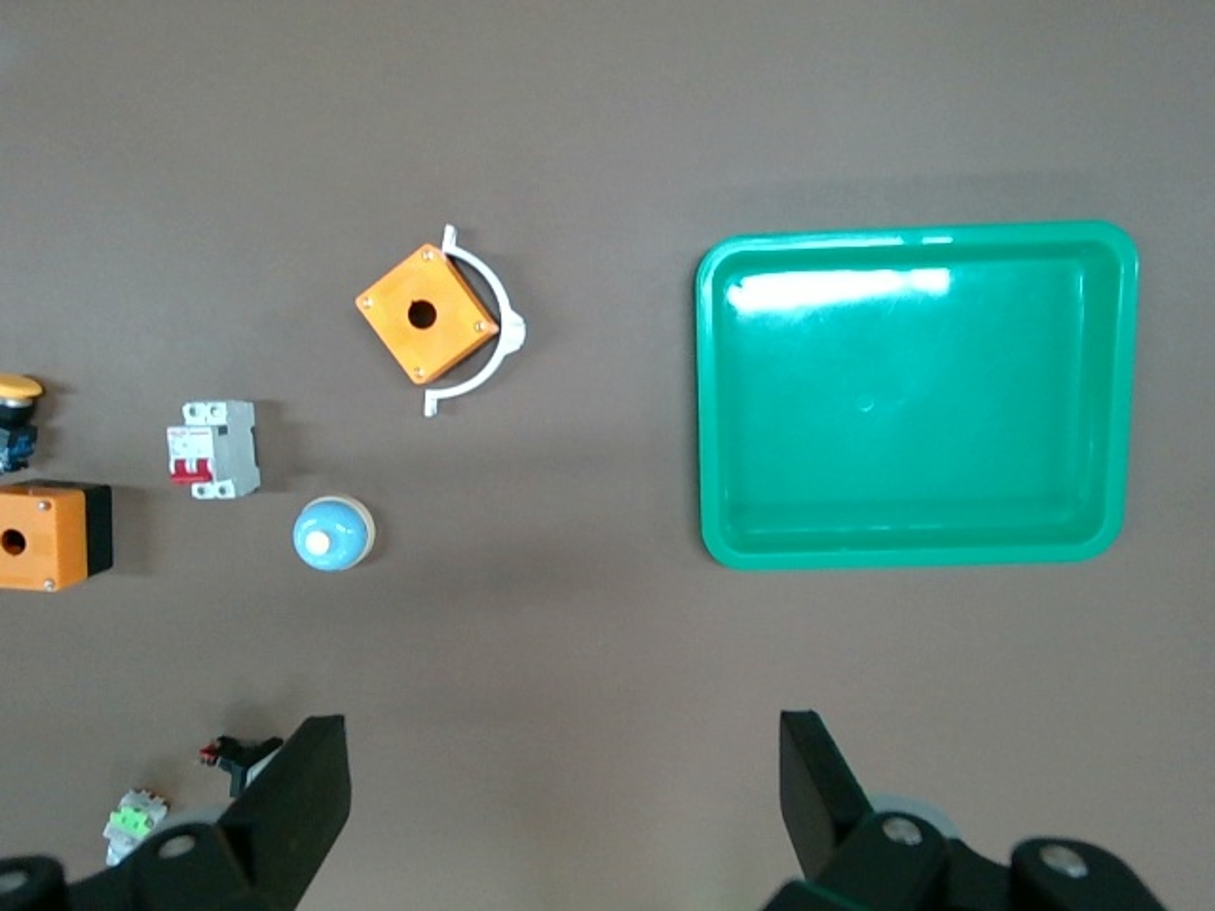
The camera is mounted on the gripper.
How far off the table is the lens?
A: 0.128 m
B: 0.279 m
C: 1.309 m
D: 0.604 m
D
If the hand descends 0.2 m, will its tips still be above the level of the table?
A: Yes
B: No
A
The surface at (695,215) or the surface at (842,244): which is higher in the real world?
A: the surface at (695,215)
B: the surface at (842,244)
B
